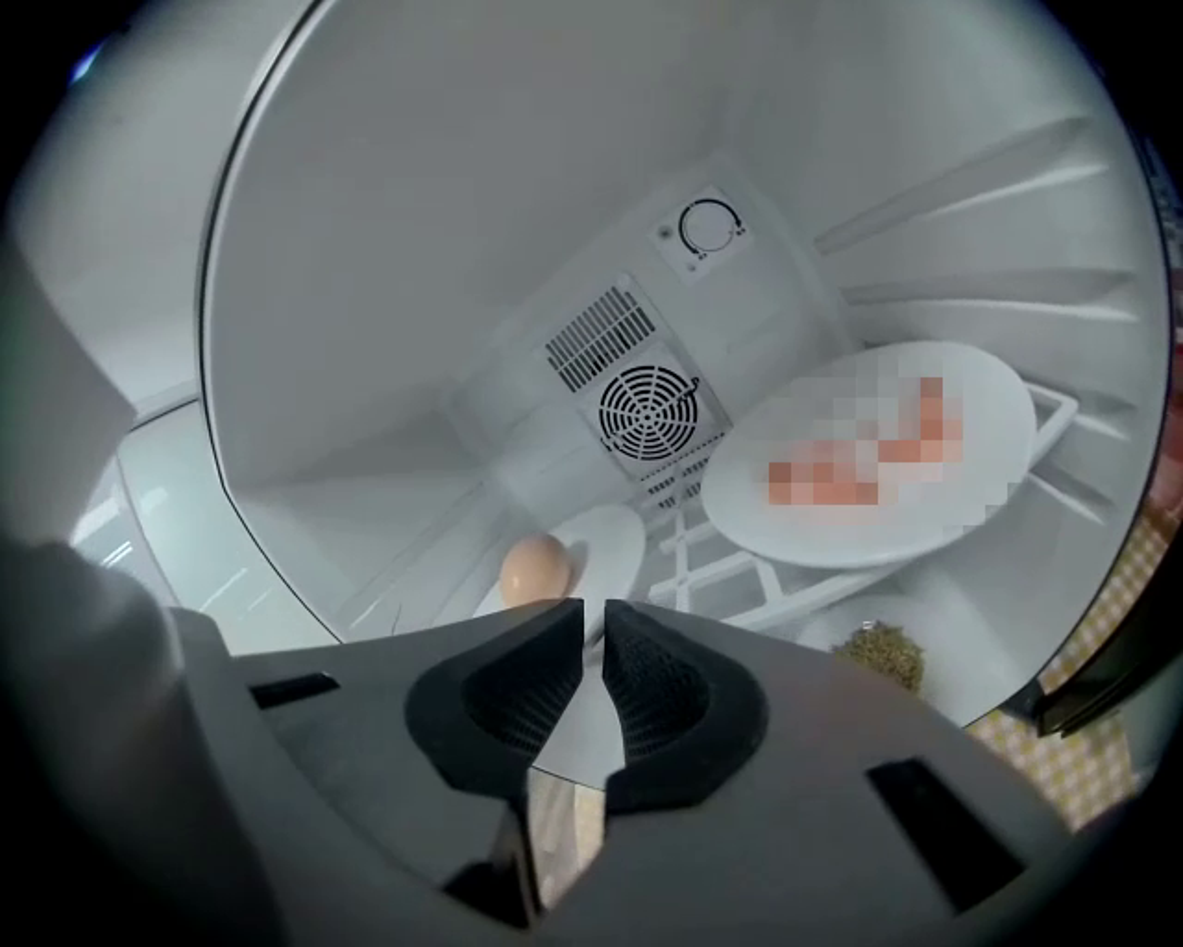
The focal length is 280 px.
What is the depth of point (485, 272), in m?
0.135
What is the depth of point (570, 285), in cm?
19.9
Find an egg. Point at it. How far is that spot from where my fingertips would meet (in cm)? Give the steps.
Where the fingertips would meet: pixel (577, 595), depth ≈ 10.7 cm
Egg: pixel (535, 570), depth ≈ 15.1 cm
Forward = object depth − fingertip depth = 15.1 − 10.7 = 4.4 cm
Right of the fingertips ≈ -2.7 cm
Down from the fingertips ≈ 0.8 cm
Total distance = √(forward² + right² + down²) = √(4.4² + (-2.7)² + 0.8²) = 5.2 cm
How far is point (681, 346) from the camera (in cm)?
20.0
